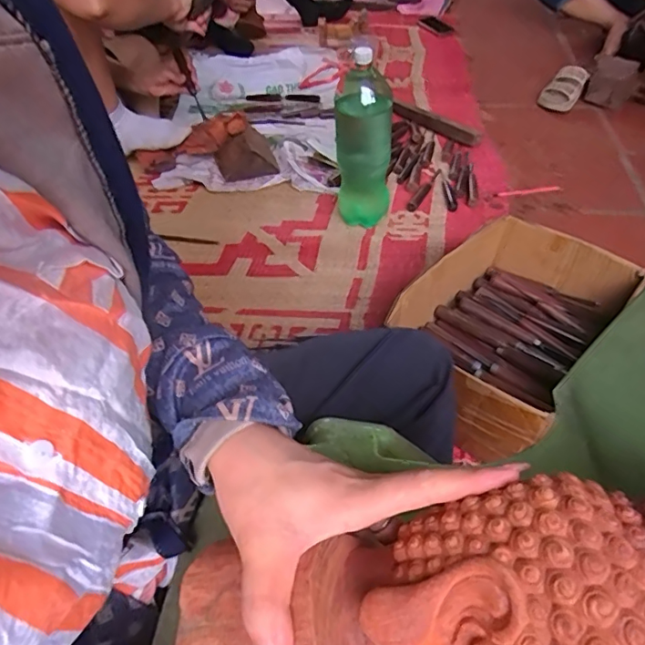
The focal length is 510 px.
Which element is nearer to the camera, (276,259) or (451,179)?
(276,259)

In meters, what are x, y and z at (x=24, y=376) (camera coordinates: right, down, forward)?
(-0.121, 0.022, 0.207)

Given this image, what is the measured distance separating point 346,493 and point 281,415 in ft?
0.209

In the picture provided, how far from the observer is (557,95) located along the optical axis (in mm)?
1340

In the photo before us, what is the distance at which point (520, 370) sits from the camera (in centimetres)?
71.8

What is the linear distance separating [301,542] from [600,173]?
3.971 feet

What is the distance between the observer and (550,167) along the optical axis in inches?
45.98

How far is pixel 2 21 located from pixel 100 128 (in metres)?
0.056

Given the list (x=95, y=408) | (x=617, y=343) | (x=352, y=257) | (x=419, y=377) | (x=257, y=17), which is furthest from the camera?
(x=257, y=17)

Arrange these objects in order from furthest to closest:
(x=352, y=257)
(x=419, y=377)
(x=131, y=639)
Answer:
(x=352, y=257) > (x=419, y=377) > (x=131, y=639)

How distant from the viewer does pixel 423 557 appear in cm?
23.2

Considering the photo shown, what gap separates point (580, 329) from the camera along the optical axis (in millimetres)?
754

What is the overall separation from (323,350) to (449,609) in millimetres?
353

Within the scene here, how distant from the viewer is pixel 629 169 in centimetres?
115.1

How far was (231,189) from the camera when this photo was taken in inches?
44.79

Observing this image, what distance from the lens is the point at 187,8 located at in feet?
3.056

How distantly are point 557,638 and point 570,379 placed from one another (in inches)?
7.36

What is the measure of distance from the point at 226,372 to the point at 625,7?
5.677 feet

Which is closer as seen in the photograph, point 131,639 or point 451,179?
point 131,639

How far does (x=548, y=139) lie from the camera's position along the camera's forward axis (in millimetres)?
1289

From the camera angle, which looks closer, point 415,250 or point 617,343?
point 617,343

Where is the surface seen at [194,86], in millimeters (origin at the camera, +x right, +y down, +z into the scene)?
(-285, -526, 1132)

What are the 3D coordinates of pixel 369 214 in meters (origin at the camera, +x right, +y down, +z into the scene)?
(0.095, -0.218, 1.027)
